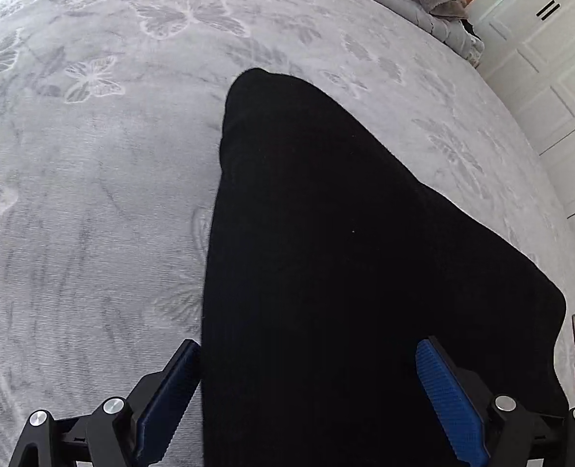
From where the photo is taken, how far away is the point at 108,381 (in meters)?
0.105

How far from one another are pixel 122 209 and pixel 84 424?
0.372 ft

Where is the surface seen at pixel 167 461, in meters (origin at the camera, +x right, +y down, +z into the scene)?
(-0.056, 0.099, 0.098)

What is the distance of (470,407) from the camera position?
0.061 m

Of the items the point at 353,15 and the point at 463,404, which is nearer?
the point at 463,404

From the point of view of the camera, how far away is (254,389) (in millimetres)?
93

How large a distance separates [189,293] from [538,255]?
509 millimetres

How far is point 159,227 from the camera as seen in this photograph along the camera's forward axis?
5.90 inches

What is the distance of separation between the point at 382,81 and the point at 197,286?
1.207 feet

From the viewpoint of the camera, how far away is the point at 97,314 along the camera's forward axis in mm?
117

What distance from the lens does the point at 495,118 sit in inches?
25.82

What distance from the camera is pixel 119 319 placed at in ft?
0.395

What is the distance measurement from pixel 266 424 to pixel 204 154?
0.515 feet

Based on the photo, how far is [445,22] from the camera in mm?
876

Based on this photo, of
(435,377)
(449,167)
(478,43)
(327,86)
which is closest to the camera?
(435,377)

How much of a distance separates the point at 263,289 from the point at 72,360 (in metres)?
0.096

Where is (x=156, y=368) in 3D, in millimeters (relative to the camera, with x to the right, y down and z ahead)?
(-60, 59, 117)

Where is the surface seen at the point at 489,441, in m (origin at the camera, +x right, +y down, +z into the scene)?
(0.049, 0.050, 0.048)

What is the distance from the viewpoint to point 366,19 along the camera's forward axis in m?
0.556

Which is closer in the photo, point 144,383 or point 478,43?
point 144,383

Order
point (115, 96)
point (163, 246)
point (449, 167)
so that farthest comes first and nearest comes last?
point (449, 167), point (115, 96), point (163, 246)

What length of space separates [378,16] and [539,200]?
2.057 ft

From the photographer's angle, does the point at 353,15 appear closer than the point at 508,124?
Yes
